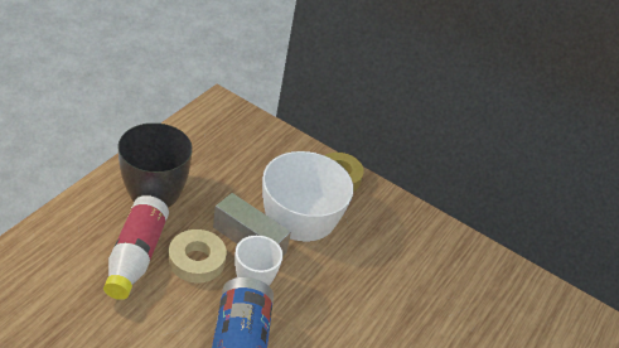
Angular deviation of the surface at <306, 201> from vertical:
90 degrees
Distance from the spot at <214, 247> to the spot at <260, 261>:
5.9 centimeters
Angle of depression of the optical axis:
43 degrees
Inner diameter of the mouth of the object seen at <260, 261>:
5.1 centimeters
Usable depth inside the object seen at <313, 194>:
5.8 centimeters
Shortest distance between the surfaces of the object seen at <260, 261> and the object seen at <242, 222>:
0.5 centimeters
